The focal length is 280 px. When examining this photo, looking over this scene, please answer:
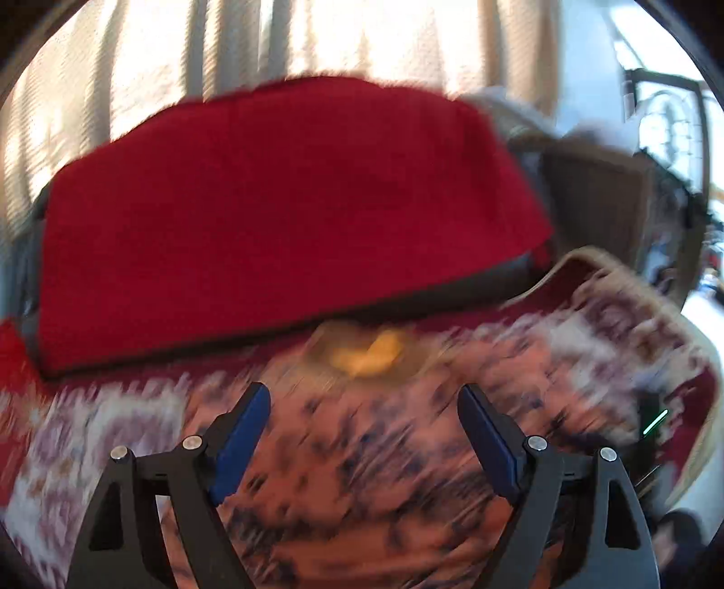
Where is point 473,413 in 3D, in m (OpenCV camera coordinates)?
(0.044, 0.039, 0.096)

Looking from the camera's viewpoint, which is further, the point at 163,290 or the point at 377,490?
the point at 163,290

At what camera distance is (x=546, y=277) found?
52.5cm

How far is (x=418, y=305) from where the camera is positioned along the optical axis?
0.476m

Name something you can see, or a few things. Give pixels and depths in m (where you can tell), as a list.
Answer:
- red fleece throw [271, 204]: 0.432 m
- plush floral blanket [634, 344]

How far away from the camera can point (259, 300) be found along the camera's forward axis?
423 millimetres

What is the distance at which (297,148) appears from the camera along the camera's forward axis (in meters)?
0.441

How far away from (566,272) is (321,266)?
1.698 feet

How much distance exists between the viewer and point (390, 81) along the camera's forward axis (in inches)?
20.50

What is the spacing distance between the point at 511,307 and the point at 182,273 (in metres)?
0.587

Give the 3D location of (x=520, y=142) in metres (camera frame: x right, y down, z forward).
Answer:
(0.570, -0.602, 0.743)

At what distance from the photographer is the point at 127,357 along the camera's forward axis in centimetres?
35.5

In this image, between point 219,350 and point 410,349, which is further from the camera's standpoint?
point 219,350

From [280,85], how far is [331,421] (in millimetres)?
692

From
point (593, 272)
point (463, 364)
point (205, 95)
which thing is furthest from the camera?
point (205, 95)

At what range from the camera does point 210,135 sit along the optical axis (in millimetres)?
412

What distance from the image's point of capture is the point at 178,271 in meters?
0.392

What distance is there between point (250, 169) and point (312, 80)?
306 mm
